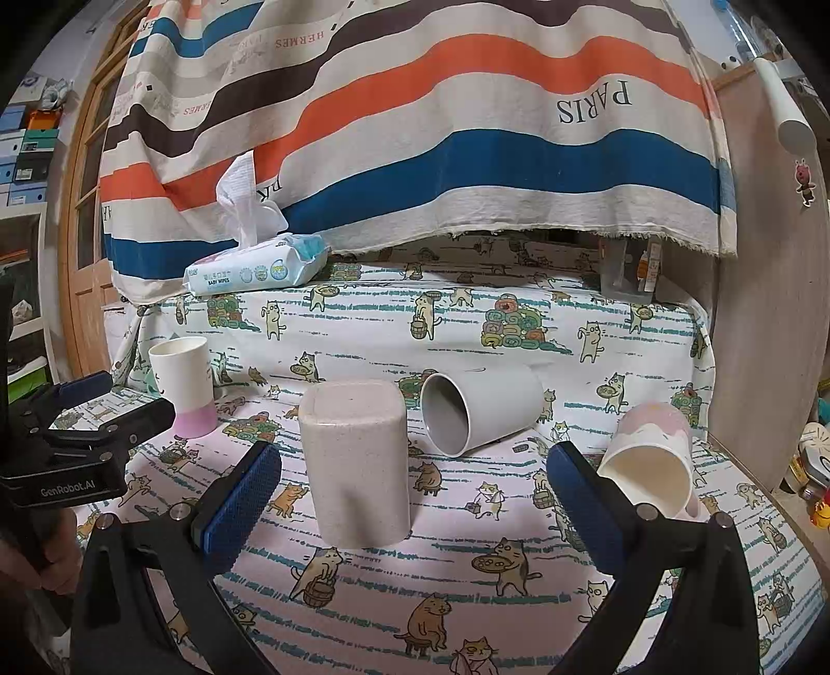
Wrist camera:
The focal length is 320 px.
Q1. Is the sign of range_to(the beige speckled cup at pixel (355,461)) minus range_to(the grey cup at pixel (476,412)) positive or negative?
A1. negative

Q2. Suppose a radar at the camera lens pinged once. Would the echo off the grey cup at pixel (476,412) arrive before the echo off the beige speckled cup at pixel (355,461)?
A2. no

